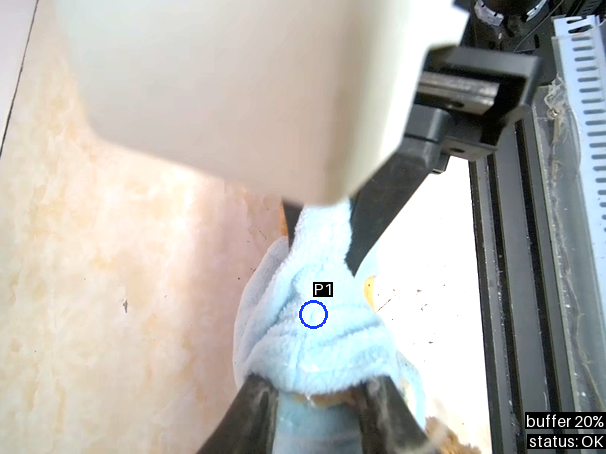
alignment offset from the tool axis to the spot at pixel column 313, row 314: Right: 0 millimeters, then up: 22 millimeters.
